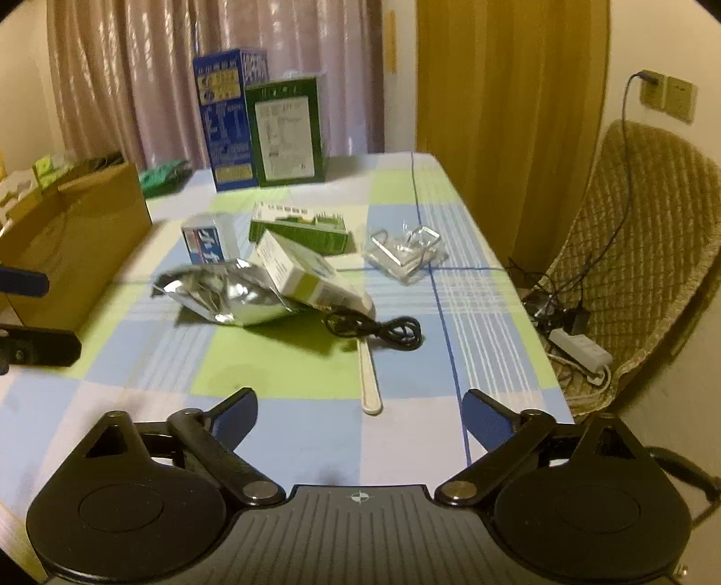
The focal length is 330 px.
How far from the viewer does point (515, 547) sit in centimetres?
3.7

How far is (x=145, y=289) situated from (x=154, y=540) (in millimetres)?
422

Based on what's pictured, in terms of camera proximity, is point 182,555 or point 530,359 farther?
point 530,359

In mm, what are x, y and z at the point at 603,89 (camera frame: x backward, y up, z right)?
(-571, 527, 613)

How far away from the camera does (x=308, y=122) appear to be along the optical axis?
51.7 cm

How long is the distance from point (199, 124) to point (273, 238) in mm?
1434

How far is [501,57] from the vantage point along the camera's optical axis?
563mm

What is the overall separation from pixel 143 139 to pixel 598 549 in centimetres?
191.6

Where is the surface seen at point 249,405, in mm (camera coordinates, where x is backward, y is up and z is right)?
(-113, -41, -41)

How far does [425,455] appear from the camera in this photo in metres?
0.206

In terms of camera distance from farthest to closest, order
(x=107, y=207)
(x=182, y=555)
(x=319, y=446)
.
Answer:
(x=107, y=207) > (x=319, y=446) > (x=182, y=555)

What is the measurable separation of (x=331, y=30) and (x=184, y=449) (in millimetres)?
1554

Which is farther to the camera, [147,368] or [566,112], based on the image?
[566,112]

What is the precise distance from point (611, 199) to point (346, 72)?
45.22 inches

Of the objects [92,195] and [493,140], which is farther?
[493,140]

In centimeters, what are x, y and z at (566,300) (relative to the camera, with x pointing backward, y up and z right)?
(-73.3, -1.3, 51.5)

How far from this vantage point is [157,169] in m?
0.628

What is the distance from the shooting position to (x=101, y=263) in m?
0.368

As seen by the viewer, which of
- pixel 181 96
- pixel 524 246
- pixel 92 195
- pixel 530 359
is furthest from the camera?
pixel 181 96

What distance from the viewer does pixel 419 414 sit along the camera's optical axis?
23.3cm

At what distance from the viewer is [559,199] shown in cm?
78.9

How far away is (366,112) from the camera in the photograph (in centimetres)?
134.4

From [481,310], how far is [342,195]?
32.1 centimetres
